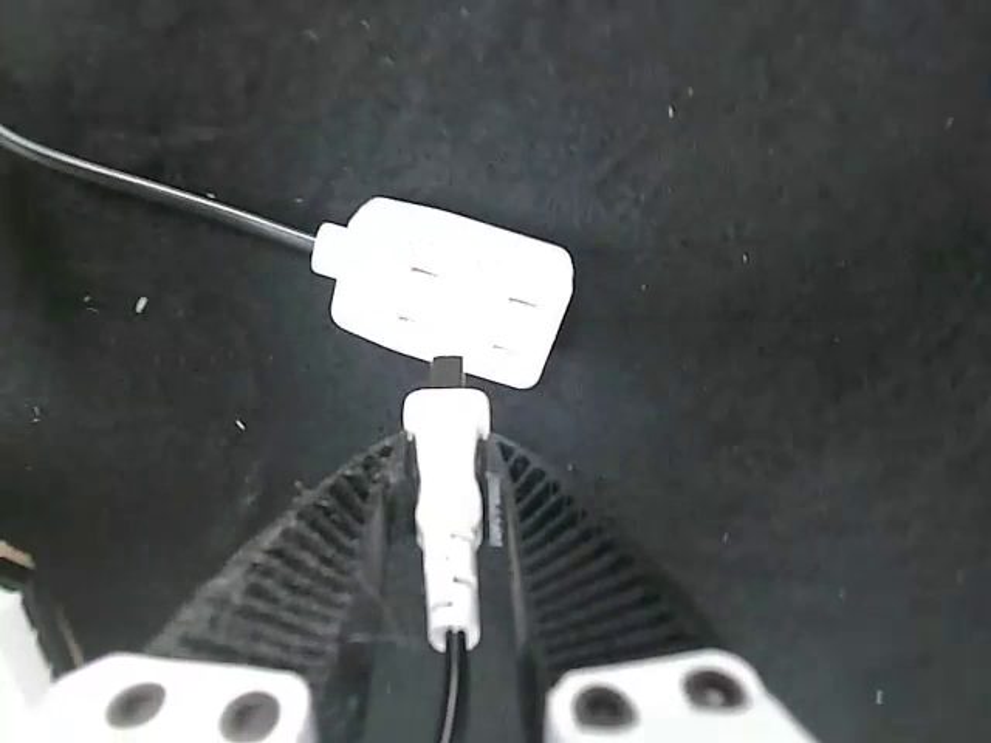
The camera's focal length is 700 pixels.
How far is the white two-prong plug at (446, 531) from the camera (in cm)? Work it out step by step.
True size ≈ 4.4 cm
Edge pixels: (446, 389), (446, 633)
Size in pixels = 633 - 389 = 244 px
Depth = focal length * true size / size in pixels = 700 * 4.4 / 244 = 12.6 cm
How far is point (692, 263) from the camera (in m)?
0.16
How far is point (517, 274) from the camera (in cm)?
14.8
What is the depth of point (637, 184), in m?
0.16
